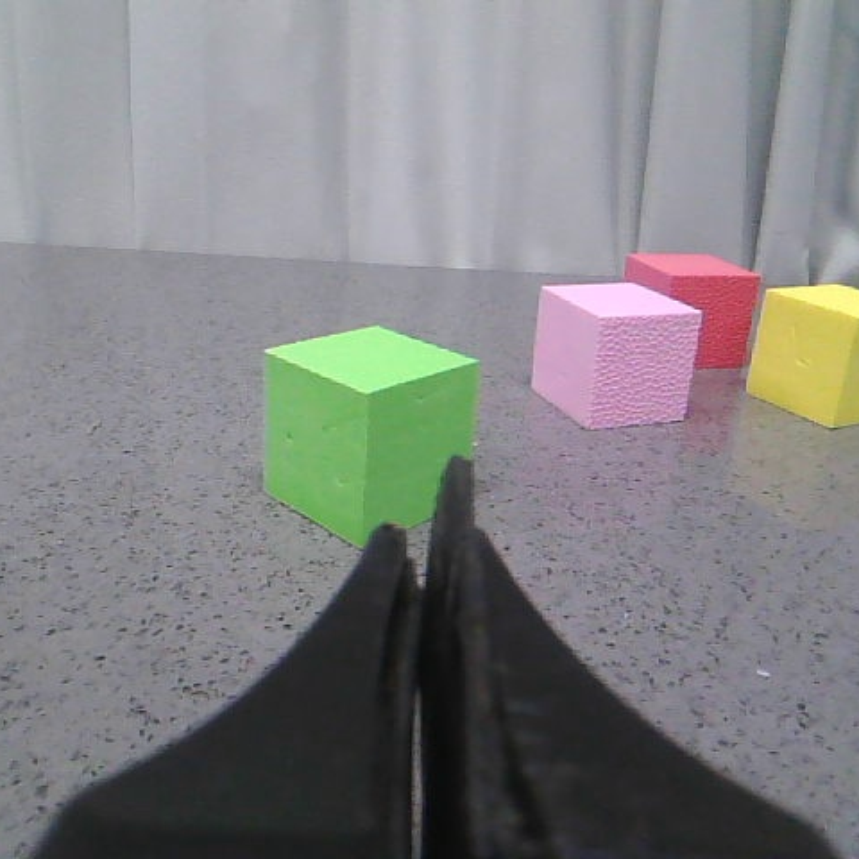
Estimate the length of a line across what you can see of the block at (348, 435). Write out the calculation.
Actual size: about 8.1 cm
Edges: (265, 435), (473, 435)
Apparent size = 473 - 265 = 208 px
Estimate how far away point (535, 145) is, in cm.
75.5
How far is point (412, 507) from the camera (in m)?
0.34
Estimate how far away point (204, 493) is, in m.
0.36
